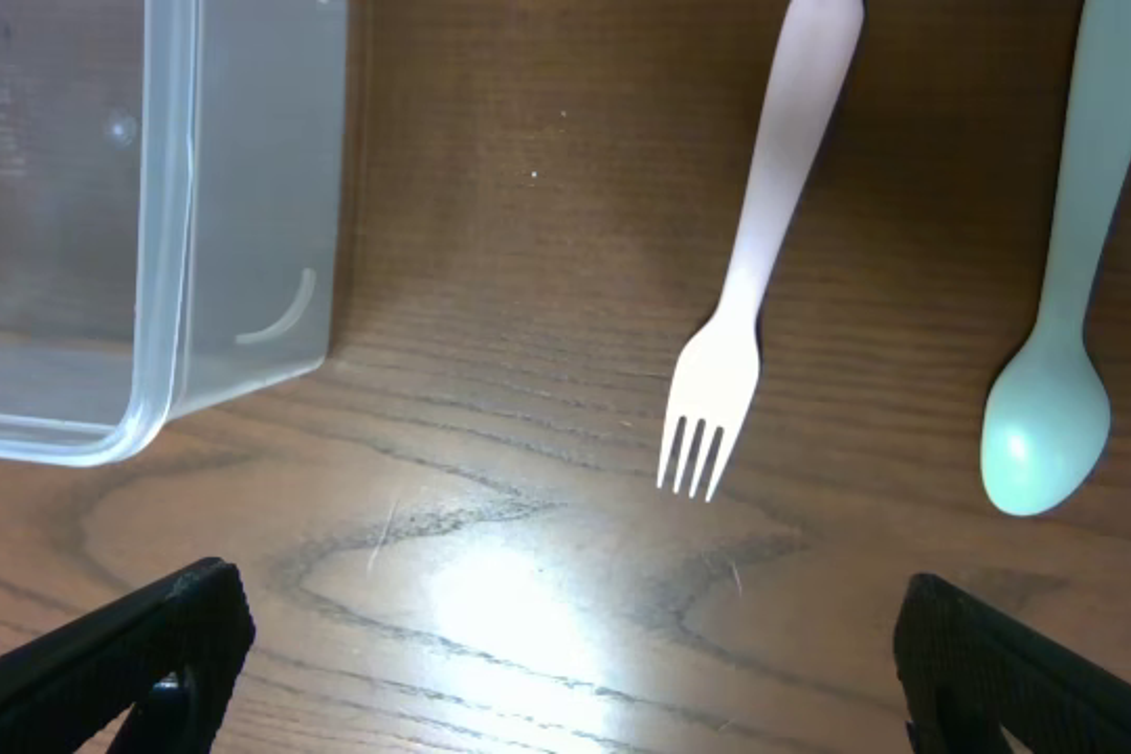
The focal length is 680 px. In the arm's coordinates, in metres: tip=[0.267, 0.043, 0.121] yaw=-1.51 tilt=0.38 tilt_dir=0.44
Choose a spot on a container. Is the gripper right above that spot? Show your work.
Container: pixel (122, 124)
Spot straight below the gripper: (622, 449)
Offset right in the picture ≈ -0.179 m
Offset up in the picture ≈ 0.111 m
Picture right, in the arm's axes = (cos(yaw), sin(yaw)) = (cos(-1.51), sin(-1.51)) = (0.061, -0.998)
Picture up, in the arm's axes = (-sin(yaw), cos(yaw)) = (0.998, 0.061)
Move = offset right · picture right + offset up · picture up = -0.179 · (0.061, -0.998) + 0.111 · (0.998, 0.061) = (0.100, 0.185) m
Target = tip + move = (0.267, 0.043) + (0.100, 0.185) = (0.367, 0.228) m
Length of the move = √(0.100² + 0.185²) = 0.210 m
Lined up (within 0.02 m)? 0.210 ≥ 0.02, so no
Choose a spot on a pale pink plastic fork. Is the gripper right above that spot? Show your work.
Pale pink plastic fork: pixel (715, 380)
Spot straight below the gripper: (622, 449)
Offset right in the picture ≈ 0.030 m
Offset up in the picture ≈ 0.024 m
Picture right, in the arm's axes = (cos(yaw), sin(yaw)) = (cos(-1.51), sin(-1.51)) = (0.061, -0.998)
Picture up, in the arm's axes = (-sin(yaw), cos(yaw)) = (0.998, 0.061)
Move = offset right · picture right + offset up · picture up = 0.030 · (0.061, -0.998) + 0.024 · (0.998, 0.061) = (0.026, -0.028) m
Target = tip + move = (0.267, 0.043) + (0.026, -0.028) = (0.293, 0.015) m
Length of the move = √(0.026² + (-0.028)²) = 0.038 m
Lined up (within 0.02 m)? 0.038 ≥ 0.02, so no
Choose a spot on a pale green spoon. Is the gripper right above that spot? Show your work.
Pale green spoon: pixel (1050, 411)
Spot straight below the gripper: (622, 449)
Offset right in the picture ≈ 0.125 m
Offset up in the picture ≈ 0.017 m
Picture right, in the arm's axes = (cos(yaw), sin(yaw)) = (cos(-1.51), sin(-1.51)) = (0.061, -0.998)
Picture up, in the arm's axes = (-sin(yaw), cos(yaw)) = (0.998, 0.061)
Move = offset right · picture right + offset up · picture up = 0.125 · (0.061, -0.998) + 0.017 · (0.998, 0.061) = (0.025, -0.124) m
Target = tip + move = (0.267, 0.043) + (0.025, -0.124) = (0.292, -0.081) m
Length of the move = √(0.025² + (-0.124)²) = 0.126 m
Lined up (within 0.02 m)? 0.126 ≥ 0.02, so no
